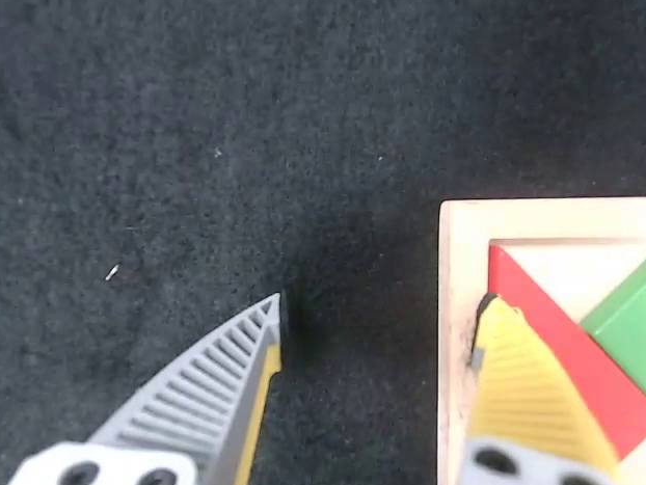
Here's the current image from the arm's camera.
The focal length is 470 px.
(1) Find the real distance, not the image one, between the surface at (x=108, y=310) and the surface at (x=77, y=469). In cm, please.
Solution: about 5.8cm
(2) Find the real distance, not the image one, between the surface at (x=203, y=353) and the surface at (x=478, y=286). In cm, please.
Solution: about 6.8cm
(3) Find the real distance, not the image one, between the surface at (x=370, y=60) and the surface at (x=540, y=460). In cm, please.
Solution: about 9.3cm
(4) In this photo, does the surface at (x=540, y=460) lie less than 6cm from the point the shot was taken from? Return a boolean.
Solution: false
(5) So how far away from us is the surface at (x=203, y=353) in this picture? In cm, please.
Solution: about 10.0cm
(6) What is the depth value of the surface at (x=108, y=310)? In cm, please.
Solution: about 12.2cm
